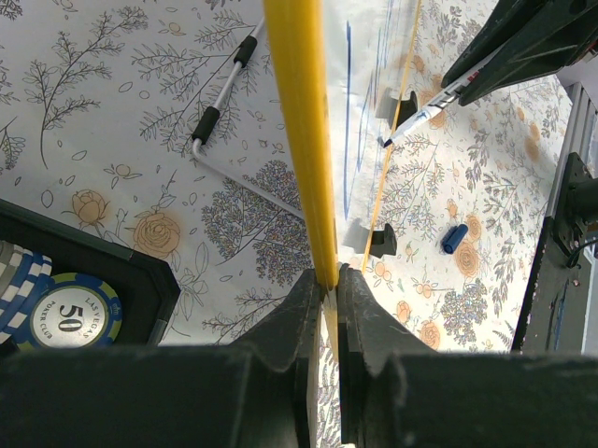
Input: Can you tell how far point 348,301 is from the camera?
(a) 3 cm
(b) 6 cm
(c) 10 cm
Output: c
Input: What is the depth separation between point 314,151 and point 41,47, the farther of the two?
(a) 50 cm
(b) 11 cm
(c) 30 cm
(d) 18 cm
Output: d
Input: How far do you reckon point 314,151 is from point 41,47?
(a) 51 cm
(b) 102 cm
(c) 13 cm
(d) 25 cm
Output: d
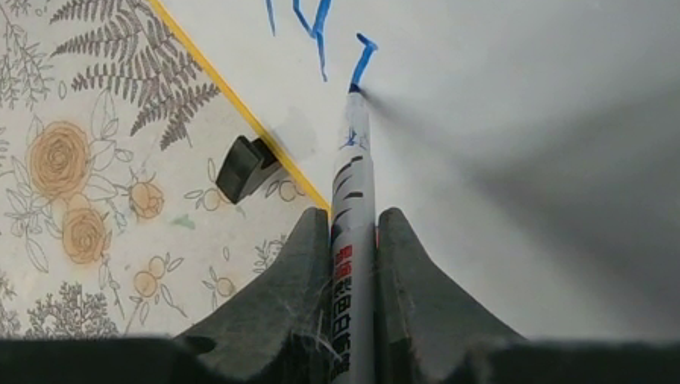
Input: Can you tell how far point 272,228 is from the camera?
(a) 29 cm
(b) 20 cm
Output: a
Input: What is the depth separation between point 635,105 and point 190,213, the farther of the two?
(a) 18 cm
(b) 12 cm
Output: a
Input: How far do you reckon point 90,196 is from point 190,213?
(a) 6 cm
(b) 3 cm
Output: a
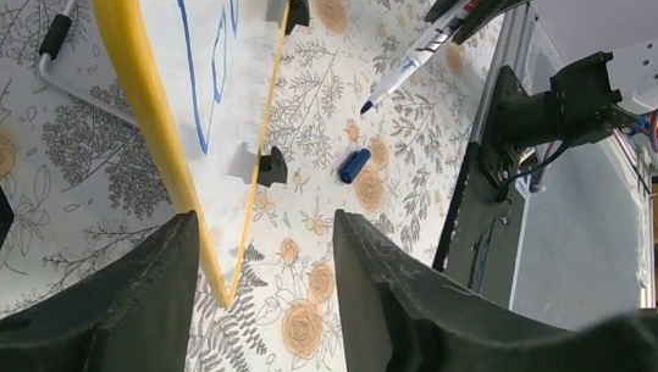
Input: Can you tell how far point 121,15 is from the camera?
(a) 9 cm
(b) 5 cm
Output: a
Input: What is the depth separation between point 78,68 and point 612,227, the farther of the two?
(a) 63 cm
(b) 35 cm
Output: a
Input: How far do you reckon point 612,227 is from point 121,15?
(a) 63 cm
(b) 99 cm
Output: b
